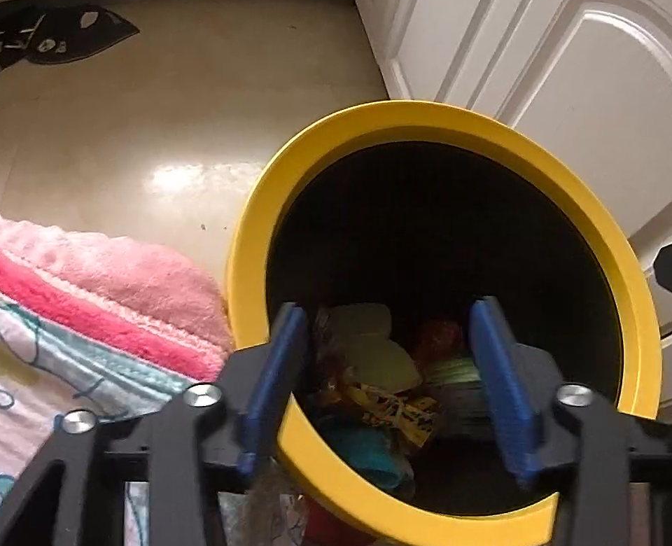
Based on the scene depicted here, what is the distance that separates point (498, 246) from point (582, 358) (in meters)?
0.115

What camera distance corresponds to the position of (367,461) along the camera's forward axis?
12.37 inches

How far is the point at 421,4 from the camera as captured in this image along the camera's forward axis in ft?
2.230

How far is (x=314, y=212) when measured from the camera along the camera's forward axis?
0.855 feet

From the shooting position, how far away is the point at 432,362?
1.288ft

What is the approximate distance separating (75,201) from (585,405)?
36.63 inches

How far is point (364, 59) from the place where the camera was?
1086 mm

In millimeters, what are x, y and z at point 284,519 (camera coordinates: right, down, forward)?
(-32, 141, 216)

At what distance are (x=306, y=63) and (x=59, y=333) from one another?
1087mm

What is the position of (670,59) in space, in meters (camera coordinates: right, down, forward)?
(0.270, -0.165, 0.238)

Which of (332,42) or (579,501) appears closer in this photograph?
(579,501)

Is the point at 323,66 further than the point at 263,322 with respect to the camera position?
Yes

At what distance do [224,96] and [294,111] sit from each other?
0.179 metres

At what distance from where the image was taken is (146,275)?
0.154 m

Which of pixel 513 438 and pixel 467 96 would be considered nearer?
pixel 513 438

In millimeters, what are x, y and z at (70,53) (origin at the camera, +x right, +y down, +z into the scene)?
(-771, -571, 928)

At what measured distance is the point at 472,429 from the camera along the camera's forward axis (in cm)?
36.1

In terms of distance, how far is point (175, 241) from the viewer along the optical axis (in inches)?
30.99

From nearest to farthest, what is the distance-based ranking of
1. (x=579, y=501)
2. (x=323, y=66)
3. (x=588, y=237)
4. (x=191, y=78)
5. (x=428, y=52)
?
(x=579, y=501) < (x=588, y=237) < (x=428, y=52) < (x=191, y=78) < (x=323, y=66)

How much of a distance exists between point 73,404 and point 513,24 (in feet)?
1.847

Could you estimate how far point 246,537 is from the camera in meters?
0.125

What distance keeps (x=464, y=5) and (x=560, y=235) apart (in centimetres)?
45.0

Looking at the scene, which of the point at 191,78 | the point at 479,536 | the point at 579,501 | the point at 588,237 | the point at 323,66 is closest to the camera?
the point at 579,501
